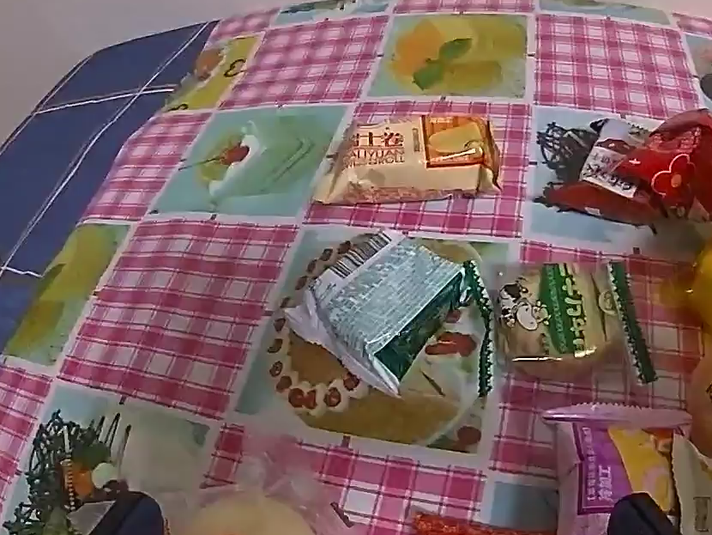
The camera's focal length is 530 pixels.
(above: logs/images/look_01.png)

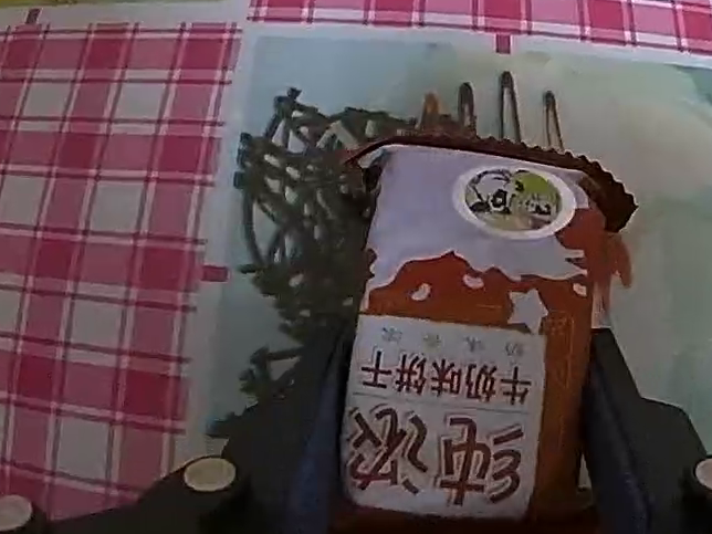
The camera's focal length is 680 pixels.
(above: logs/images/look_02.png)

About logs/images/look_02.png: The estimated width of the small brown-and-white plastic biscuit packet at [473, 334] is 3.8 centimeters.
